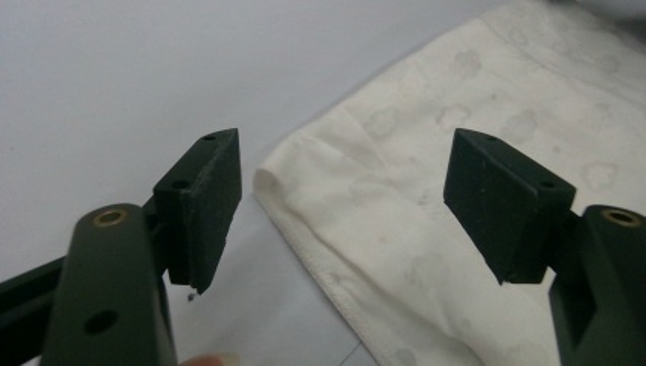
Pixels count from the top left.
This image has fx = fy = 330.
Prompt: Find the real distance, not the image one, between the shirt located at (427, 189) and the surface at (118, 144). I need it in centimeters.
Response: 14.3cm

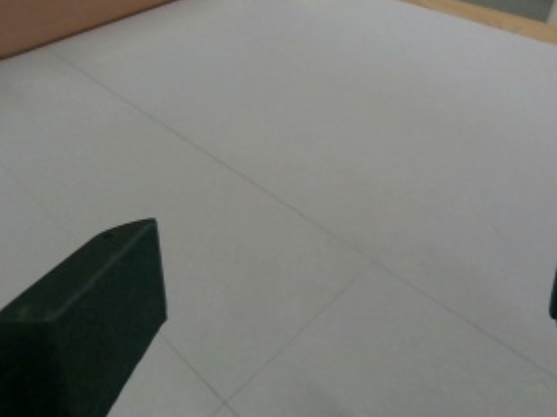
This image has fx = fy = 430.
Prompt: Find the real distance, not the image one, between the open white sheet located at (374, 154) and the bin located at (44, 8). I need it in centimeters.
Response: 31.6cm

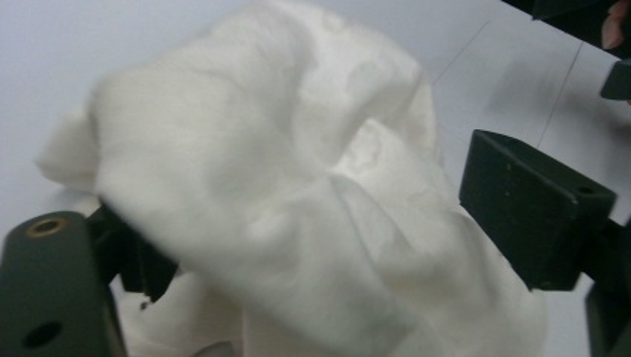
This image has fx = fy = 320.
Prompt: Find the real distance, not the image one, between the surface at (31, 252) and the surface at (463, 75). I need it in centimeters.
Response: 30.6cm

